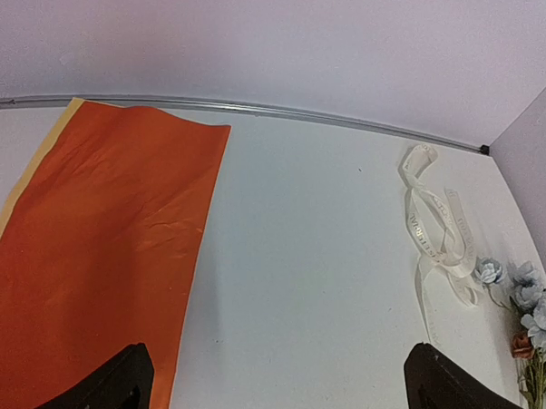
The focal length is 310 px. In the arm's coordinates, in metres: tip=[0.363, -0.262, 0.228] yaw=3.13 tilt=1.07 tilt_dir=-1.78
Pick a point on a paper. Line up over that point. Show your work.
Paper: at (101, 258)
Where the gripper would land: (210, 378)
Offset right in the image ≈ -0.133 m
Offset up in the image ≈ 0.109 m
Image right, in the arm's axes = (cos(yaw), sin(yaw)) = (cos(3.13), sin(3.13)) = (-1.000, 0.012)
Image up, in the arm's axes = (-sin(yaw), cos(yaw)) = (-0.012, -1.000)
Move = offset right · image right + offset up · image up = -0.133 · (-1.000, 0.012) + 0.109 · (-0.012, -1.000) = (0.132, -0.111) m
Target = tip + move = (0.363, -0.262) + (0.132, -0.111) = (0.495, -0.373) m
Length of the move = √(0.132² + (-0.111)²) = 0.172 m
Lined up before the move (within 0.02 m)? 0.172 ≥ 0.02, so no
